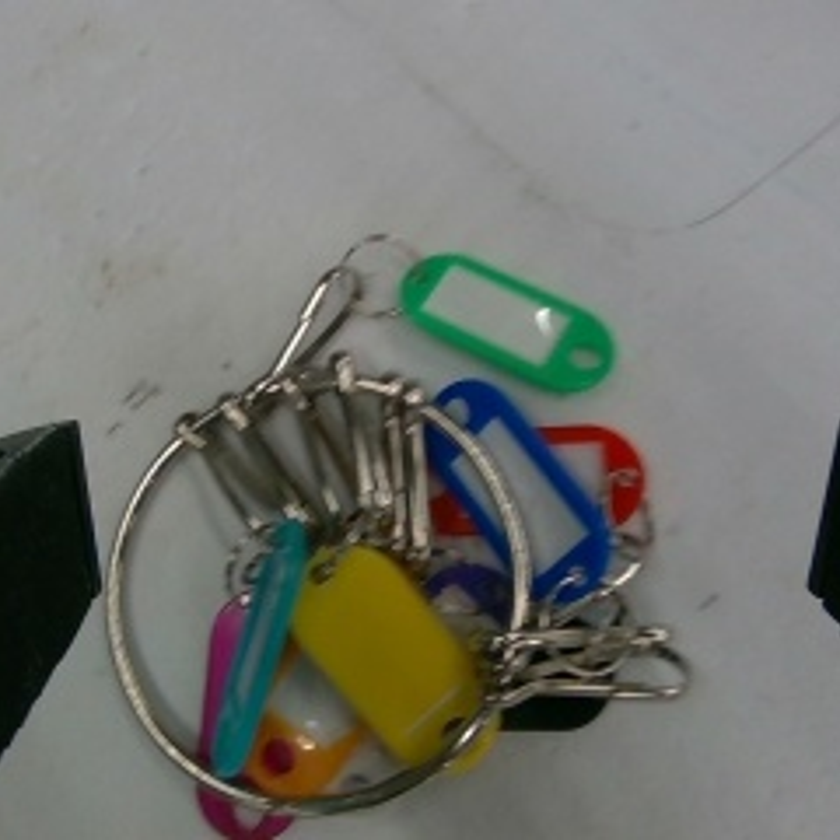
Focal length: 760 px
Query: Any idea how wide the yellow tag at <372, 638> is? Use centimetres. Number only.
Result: 2.2
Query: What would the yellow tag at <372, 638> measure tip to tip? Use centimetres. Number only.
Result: 4.0
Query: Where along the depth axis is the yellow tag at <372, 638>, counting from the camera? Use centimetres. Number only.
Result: 14.1
